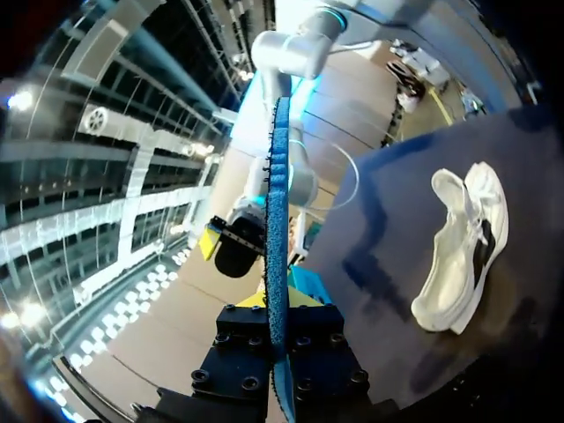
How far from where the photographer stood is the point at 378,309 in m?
0.369

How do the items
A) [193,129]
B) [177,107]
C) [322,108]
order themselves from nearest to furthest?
[322,108]
[177,107]
[193,129]

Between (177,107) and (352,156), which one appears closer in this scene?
(352,156)

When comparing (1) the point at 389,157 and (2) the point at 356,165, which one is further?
(2) the point at 356,165

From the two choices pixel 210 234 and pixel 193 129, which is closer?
pixel 210 234

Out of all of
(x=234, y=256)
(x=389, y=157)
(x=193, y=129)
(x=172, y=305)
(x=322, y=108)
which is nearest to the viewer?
(x=234, y=256)

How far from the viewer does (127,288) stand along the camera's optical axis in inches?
157.79

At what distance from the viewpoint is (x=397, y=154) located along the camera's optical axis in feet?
1.838

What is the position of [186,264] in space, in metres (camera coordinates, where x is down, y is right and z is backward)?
(0.712, -1.372, -2.413)

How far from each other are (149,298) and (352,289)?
6261 millimetres

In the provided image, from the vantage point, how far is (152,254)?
559.0 cm

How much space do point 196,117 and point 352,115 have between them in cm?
518.9

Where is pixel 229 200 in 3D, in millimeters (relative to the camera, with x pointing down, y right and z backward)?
(-218, -710, -2536)

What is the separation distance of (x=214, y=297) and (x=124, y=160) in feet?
12.249

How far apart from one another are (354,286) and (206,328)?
6.381ft

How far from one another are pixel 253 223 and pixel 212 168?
699.0 centimetres

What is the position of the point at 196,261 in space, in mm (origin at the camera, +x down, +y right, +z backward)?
(674, -1242, -2527)

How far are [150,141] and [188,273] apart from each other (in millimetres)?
3285

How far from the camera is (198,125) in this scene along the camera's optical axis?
5.414 meters

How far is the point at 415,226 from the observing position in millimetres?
373

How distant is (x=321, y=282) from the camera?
0.739 metres

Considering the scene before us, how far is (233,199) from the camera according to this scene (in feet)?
8.294

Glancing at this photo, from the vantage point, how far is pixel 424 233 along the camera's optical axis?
0.336 meters
